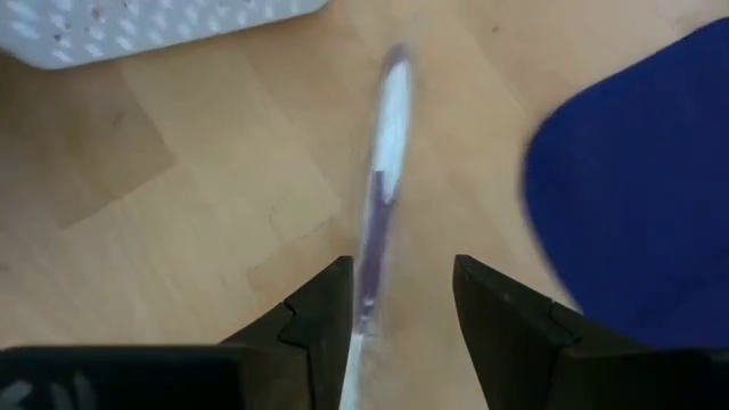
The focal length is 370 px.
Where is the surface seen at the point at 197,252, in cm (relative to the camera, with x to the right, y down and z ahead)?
(-6.5, 1.7, 14.0)

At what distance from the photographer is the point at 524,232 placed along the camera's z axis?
154 millimetres

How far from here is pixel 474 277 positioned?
8.8cm

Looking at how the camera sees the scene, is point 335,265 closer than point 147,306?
Yes

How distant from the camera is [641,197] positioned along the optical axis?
0.526 ft

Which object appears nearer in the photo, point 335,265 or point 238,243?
point 335,265

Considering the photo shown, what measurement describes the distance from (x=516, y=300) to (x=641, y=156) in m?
0.136

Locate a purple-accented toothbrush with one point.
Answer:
(386,149)

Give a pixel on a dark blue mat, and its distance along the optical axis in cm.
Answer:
[638, 171], 16.2 cm

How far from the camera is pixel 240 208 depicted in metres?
0.144

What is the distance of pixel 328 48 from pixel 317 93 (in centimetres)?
2.2

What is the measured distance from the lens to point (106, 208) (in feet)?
0.458

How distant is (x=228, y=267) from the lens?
140mm

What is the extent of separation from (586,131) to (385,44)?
9.8 centimetres

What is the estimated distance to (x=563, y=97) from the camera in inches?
6.58

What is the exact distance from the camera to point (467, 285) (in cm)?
9.1

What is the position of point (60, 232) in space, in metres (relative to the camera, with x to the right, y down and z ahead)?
(-0.115, 0.010, 0.137)

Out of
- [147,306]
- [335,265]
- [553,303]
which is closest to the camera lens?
[553,303]

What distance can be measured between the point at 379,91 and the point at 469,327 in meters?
0.106
